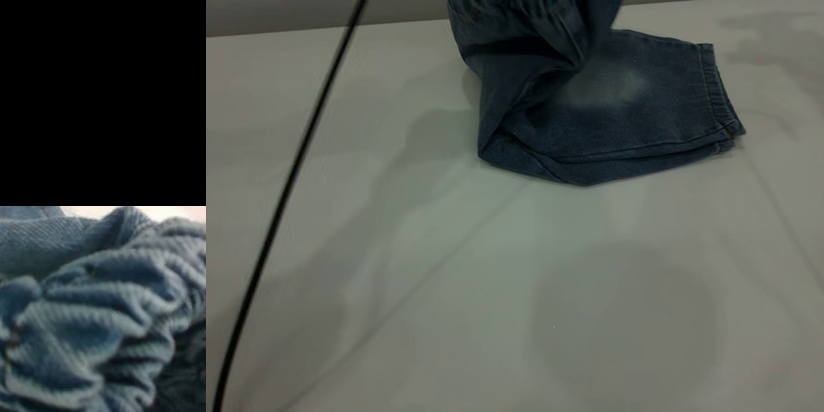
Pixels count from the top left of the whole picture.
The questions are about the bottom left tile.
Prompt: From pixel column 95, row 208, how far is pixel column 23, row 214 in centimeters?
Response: 5.9 cm

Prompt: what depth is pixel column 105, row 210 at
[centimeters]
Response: 37.0 cm

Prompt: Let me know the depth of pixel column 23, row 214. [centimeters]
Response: 33.4 cm

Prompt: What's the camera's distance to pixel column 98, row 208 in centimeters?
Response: 36.9 cm

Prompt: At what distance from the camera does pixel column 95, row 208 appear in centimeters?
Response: 36.8 cm

